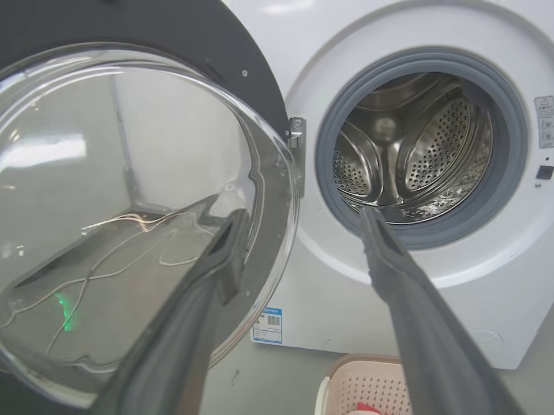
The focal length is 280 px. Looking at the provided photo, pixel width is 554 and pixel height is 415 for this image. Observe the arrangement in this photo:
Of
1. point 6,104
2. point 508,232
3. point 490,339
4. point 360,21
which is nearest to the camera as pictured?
point 6,104

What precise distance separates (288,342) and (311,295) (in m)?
0.16

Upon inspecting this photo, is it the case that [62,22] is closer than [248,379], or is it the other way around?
[62,22]

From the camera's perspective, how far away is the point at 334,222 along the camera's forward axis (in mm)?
533

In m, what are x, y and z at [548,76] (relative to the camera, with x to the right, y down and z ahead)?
(0.393, -0.192, 0.351)

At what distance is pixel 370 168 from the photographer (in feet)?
2.78

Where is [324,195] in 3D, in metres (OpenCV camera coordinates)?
(0.087, -0.022, 0.513)

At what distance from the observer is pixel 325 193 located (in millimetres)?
512

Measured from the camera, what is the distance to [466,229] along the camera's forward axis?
18.87 inches

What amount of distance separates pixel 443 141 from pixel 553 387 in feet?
2.13

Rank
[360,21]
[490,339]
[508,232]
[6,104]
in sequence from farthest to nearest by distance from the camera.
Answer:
[490,339] > [508,232] > [360,21] > [6,104]

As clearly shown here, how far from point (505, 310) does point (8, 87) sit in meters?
0.76

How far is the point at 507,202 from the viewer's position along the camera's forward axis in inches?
17.44

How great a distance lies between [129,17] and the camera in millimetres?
232

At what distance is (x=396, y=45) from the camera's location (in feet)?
1.27

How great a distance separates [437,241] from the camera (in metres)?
0.50

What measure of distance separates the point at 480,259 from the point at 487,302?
95 mm

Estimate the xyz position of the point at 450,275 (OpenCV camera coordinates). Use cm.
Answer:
(33.7, 13.5, 51.8)

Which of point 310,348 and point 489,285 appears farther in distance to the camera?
point 310,348

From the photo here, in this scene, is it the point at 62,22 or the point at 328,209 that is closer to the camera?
the point at 62,22

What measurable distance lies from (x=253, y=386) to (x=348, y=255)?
0.36 metres

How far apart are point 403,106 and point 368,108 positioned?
0.10m

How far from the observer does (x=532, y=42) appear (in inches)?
13.30
